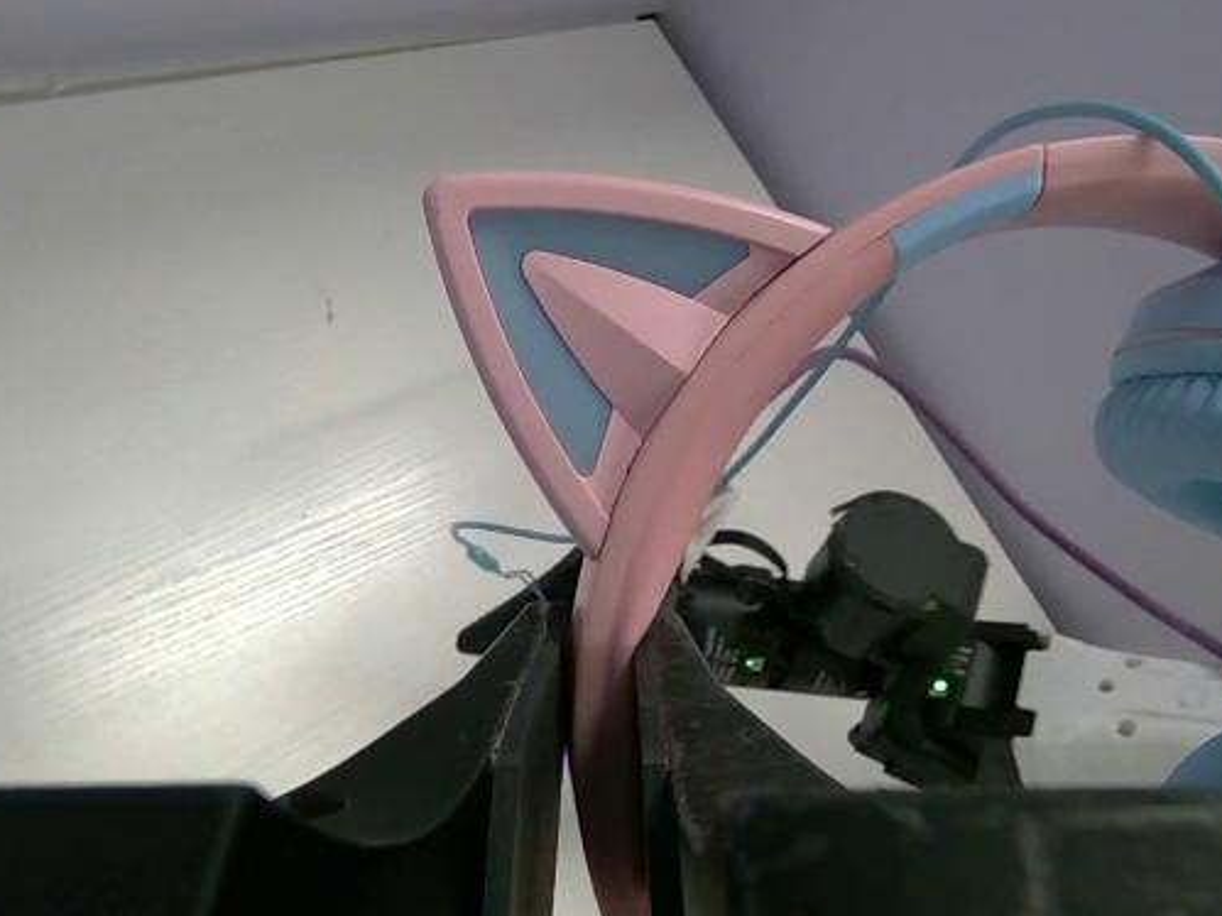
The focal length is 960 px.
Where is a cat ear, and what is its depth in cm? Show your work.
Position in the image: (591, 285)
Edge pixels: (427, 191), (686, 376)
Size in the image = √((686 - 427)² + (376 - 191)²) = 318 px
Real size ≈ 4.1 cm
Distance from the camera = focal length · real size / size in the image = 960 · 4.1 / 318 = 12.4 cm
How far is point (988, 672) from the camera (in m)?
0.453
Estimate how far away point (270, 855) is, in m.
0.040
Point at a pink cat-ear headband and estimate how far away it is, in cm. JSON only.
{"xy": [635, 314], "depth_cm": 12.4}
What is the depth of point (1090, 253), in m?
0.720
